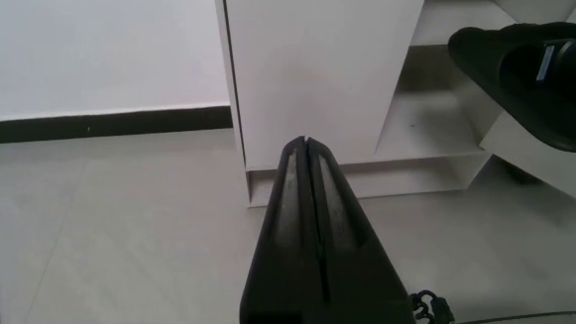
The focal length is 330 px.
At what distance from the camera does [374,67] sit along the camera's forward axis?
507 mm

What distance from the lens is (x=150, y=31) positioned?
69.5 cm

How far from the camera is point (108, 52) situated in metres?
0.715

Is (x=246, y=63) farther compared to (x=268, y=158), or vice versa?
(x=268, y=158)

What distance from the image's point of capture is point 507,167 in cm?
87.6

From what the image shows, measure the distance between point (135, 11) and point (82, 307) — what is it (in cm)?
60.9

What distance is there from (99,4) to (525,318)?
107.9 centimetres

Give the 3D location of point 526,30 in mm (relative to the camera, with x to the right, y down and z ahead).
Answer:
(292, -162, 399)

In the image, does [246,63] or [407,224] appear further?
[407,224]

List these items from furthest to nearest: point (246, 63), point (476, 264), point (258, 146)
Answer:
point (476, 264) > point (258, 146) > point (246, 63)

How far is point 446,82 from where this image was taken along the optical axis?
0.823 meters

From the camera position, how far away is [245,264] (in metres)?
0.684

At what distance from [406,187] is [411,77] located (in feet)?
0.930

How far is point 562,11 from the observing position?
1.696 ft

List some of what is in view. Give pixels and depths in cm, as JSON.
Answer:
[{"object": "slippers", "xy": [528, 79], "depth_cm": 38.9}, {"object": "cabinet", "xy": [320, 59], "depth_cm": 48.4}]

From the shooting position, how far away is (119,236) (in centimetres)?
70.9

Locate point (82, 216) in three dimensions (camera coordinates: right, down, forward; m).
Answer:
(-0.479, 0.127, 0.734)

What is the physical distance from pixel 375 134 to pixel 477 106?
0.290 meters
